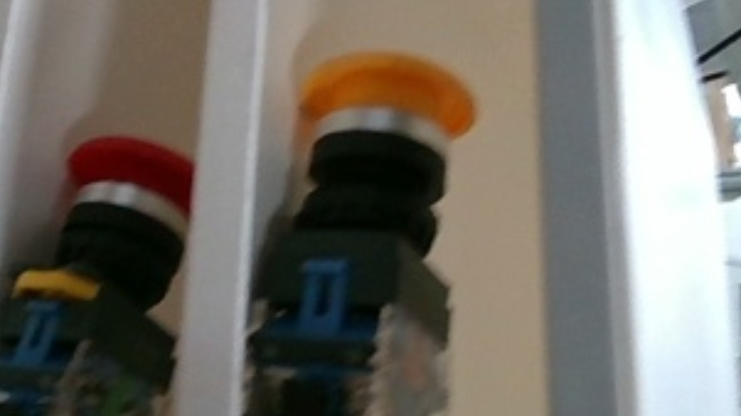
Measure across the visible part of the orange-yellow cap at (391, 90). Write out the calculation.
Actual size ~ 3.4 cm
Opposite edges: (307, 80), (474, 101)
Size in pixels = sqrt((474 - 307)**2 + (101 - 80)**2) = 168 px
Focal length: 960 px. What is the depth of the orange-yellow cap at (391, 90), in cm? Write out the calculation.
Depth = focal length * actual size / size in pixels = 960 * 3.4 / 168 = 19.4 cm
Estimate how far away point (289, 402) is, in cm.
17.0
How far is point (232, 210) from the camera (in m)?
0.174
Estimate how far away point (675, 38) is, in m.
0.266
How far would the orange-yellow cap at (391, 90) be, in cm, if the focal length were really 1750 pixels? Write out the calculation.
Depth = focal length * actual size / size in pixels = 1750 * 3.4 / 168 = 35.4 cm
